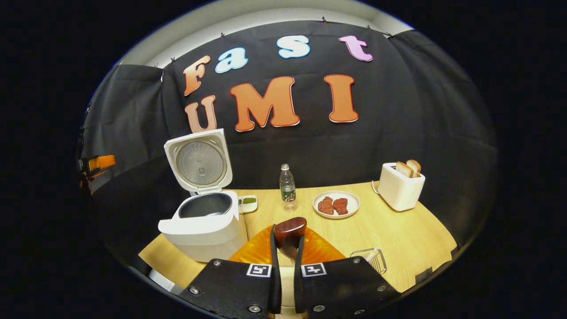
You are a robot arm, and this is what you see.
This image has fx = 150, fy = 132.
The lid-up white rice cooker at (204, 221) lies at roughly 10.4 inches from the camera.
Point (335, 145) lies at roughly 27.8 inches from the camera.
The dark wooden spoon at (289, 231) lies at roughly 4.3 inches from the camera.
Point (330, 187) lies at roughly 29.5 inches from the camera.
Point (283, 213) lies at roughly 22.4 inches from the camera.
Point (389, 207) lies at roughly 17.4 inches from the camera.
